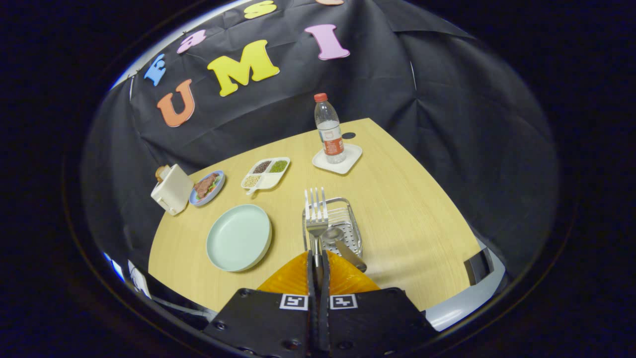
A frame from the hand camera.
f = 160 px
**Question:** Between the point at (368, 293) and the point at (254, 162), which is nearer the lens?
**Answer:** The point at (368, 293).

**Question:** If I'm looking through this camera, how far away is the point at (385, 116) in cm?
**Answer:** Approximately 80.9 centimeters.

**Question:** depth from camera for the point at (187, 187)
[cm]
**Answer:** Approximately 54.3 centimeters.

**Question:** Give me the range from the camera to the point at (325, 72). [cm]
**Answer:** Approximately 63.9 centimeters.

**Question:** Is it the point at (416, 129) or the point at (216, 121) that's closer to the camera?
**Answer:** The point at (216, 121).

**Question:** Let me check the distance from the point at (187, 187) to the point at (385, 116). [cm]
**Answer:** Approximately 113.7 centimeters.

